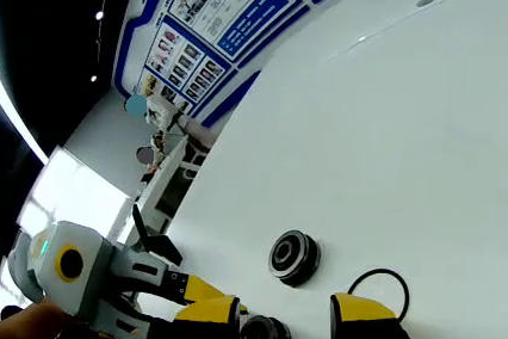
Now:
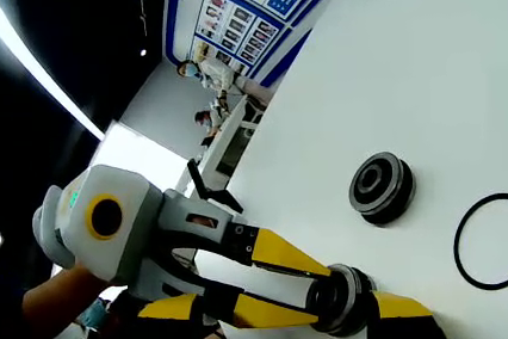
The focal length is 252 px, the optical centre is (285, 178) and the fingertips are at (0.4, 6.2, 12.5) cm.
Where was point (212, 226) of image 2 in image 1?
[153, 273]
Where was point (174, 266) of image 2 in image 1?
[124, 305]
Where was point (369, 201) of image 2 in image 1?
[282, 268]
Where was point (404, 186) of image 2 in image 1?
[310, 258]
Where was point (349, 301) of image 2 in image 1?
out of view
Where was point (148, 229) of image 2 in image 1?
[103, 275]
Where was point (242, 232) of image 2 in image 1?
[176, 278]
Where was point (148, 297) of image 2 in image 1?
[106, 330]
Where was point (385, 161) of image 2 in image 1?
[295, 238]
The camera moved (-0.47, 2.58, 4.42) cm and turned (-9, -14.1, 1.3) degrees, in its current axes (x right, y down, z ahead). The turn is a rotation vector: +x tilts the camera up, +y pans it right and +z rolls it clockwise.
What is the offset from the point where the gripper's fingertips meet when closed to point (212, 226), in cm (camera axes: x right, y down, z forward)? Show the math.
In image 1: (153, 273)
Lens distortion: too large to triangulate
Depth ≈ 15.7 cm
Right of the camera ≈ -4.7 cm
Down from the camera ≈ 3.1 cm
From the fingertips = (right, down, depth) − fingertips = (-4.7, 3.1, 15.7) − (0.4, 6.2, 12.5) = (-5.1, -3.1, 3.2) cm
Between the fingers? no
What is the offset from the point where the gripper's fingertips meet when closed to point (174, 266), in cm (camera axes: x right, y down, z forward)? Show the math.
In image 1: (124, 305)
Lens distortion: too large to triangulate
Depth ≈ 15.8 cm
Right of the camera ≈ -7.8 cm
Down from the camera ≈ 6.2 cm
From the fingertips = (right, down, depth) − fingertips = (-7.8, 6.2, 15.8) − (0.4, 6.2, 12.5) = (-8.2, 0.0, 3.3) cm
Between the fingers? no
